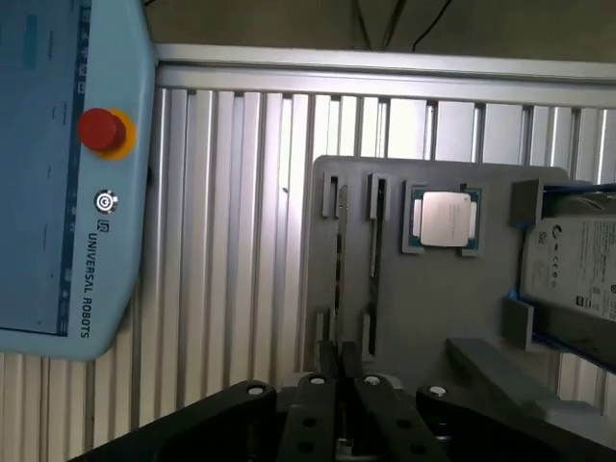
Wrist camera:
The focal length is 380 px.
the hard drive @ (577,269) camera distance (cm) = 24.0
the spot at pixel (294,71) camera distance (cm) = 31.4
the spot at pixel (328,206) camera distance (cm) = 30.1
the ram @ (339,279) camera distance (cm) = 31.0
the spot at pixel (370,88) camera distance (cm) = 31.2
the spot at pixel (396,94) camera distance (cm) = 31.1
the spot at pixel (247,270) depth (cm) = 32.0
the spot at pixel (218,120) distance from viewpoint (cm) = 31.6
